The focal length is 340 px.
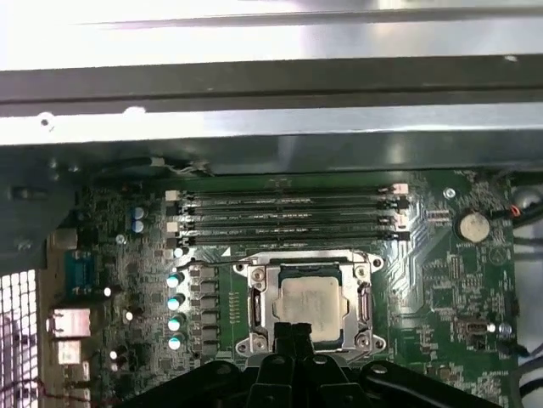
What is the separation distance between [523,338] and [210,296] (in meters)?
0.229

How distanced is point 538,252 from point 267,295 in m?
0.202

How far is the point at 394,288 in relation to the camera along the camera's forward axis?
0.756ft

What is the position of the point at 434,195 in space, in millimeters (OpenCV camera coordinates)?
(114, -9, 232)

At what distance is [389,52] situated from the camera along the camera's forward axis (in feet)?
0.847

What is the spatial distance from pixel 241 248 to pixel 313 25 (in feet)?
0.589

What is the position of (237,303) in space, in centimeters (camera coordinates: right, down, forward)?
(-2.2, 6.6, 23.0)

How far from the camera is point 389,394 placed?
101 millimetres

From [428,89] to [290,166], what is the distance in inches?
4.89

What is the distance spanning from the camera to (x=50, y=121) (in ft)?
0.276

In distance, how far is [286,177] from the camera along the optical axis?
0.754ft

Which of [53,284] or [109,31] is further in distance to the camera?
[109,31]

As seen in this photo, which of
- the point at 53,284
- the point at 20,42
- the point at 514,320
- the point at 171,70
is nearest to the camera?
the point at 171,70

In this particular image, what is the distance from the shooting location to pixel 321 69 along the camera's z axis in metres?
0.083

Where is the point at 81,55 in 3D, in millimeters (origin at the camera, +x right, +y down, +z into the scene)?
(-145, -117, 256)

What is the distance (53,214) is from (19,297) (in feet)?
0.172

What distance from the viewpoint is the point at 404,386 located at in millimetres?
99

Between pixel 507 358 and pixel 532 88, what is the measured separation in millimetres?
221

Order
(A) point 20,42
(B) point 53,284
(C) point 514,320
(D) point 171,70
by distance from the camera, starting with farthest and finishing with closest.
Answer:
1. (A) point 20,42
2. (C) point 514,320
3. (B) point 53,284
4. (D) point 171,70

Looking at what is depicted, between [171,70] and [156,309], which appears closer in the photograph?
[171,70]

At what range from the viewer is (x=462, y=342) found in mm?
230

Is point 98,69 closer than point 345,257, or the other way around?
point 98,69

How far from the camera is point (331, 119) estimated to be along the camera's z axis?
0.084 meters
